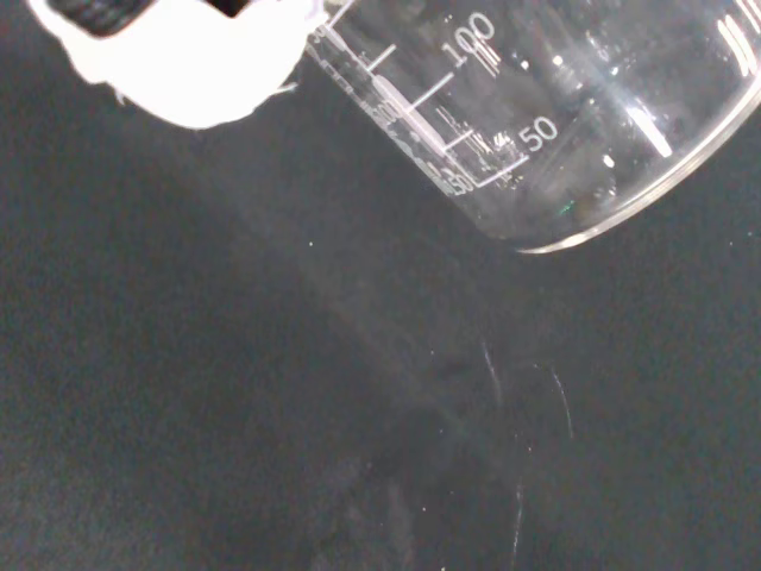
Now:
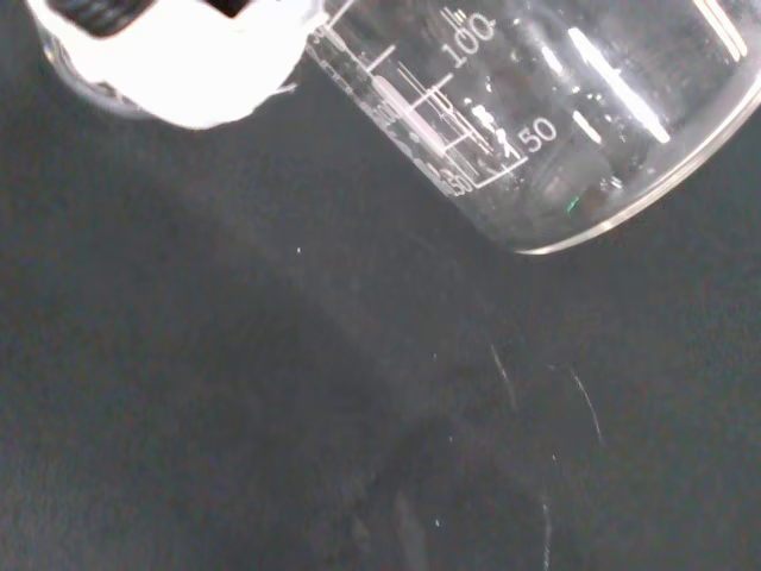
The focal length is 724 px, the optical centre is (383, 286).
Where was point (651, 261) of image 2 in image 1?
[630, 266]
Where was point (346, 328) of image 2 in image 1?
[350, 323]
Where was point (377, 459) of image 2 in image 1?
[372, 449]
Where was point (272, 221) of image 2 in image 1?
[286, 213]
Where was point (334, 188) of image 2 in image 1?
[347, 182]
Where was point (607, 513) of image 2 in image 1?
[571, 500]
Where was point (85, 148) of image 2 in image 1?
[101, 127]
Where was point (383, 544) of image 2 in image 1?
[373, 528]
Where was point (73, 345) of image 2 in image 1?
[85, 332]
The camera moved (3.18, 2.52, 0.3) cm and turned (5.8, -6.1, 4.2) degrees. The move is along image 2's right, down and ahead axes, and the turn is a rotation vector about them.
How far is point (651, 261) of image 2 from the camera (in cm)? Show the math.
Same point in image 1: (630, 266)
Lens distortion: small
Corrected for the turn = (630, 266) rotated by (-5.8, 6.1, -4.2) degrees = (720, 318)
Shift in x = 720 - 651 = 69 px
Pixels from centre = 720 - 383 = 337 px
Depth = (focal length · move right - pixels from centre · move ahead) / shift = (724 · 3.18 - 337 · 0.3) / 69 = (2302.32 - 101.1) / 69 = 2201.22 / 69 = 31.9 cm
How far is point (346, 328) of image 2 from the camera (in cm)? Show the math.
Same point in image 1: (350, 323)
Lens distortion: small
Corrected for the turn = (350, 323) rotated by (-5.8, 6.1, -4.2) degrees = (433, 397)
Shift in x = 433 - 346 = 87 px
Pixels from centre = 433 - 383 = 50 px
Depth = (focal length · move right - pixels from centre · move ahead) / shift = (724 · 3.18 - 50 · 0.3) / 87 = (2302.32 - 15) / 87 = 2287.32 / 87 = 26.3 cm
